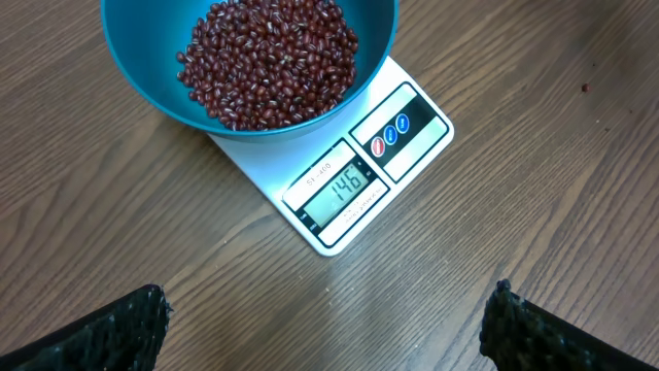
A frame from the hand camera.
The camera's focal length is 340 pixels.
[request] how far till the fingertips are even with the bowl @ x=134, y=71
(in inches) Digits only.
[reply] 4.9
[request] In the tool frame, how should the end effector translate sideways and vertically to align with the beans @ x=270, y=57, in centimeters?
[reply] 4.2 left; 5.1 up
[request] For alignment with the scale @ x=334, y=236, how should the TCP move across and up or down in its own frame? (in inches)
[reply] 0.1 right; 2.9 down
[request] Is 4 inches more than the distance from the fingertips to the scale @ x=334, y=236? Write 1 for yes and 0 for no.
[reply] 0
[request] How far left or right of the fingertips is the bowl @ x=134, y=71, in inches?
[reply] 4.3 left
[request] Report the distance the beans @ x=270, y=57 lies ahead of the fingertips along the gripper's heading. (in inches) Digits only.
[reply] 6.9
